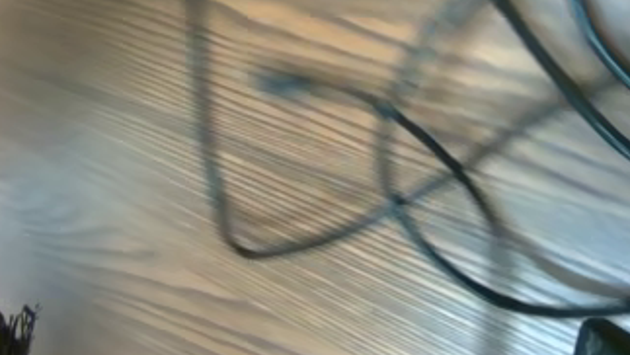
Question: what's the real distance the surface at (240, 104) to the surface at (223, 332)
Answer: Approximately 13.8 cm.

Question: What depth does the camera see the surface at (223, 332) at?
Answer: Approximately 37.2 cm.

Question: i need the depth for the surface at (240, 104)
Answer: Approximately 31.6 cm.

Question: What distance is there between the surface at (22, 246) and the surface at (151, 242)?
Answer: Approximately 16.5 cm.

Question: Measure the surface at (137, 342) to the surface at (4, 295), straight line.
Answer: Approximately 17.9 cm.

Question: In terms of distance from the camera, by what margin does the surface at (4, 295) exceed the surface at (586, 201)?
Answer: Approximately 31.0 cm.

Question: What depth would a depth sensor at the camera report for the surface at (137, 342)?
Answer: Approximately 43.0 cm.

